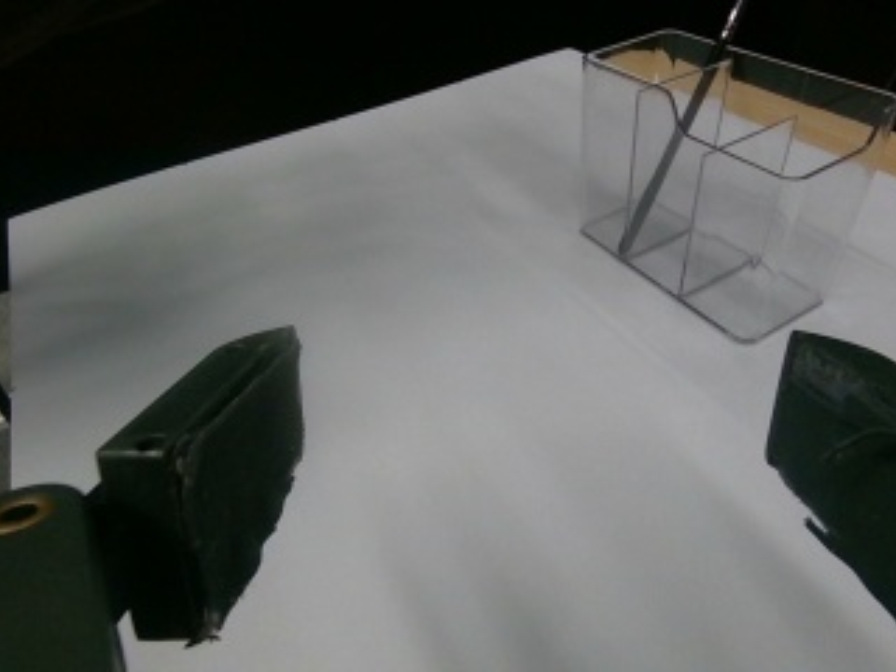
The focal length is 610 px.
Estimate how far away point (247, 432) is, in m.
0.074
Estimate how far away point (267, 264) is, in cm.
36.8
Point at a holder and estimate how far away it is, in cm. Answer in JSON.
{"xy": [735, 197], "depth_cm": 24.8}
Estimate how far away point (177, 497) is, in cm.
6.2
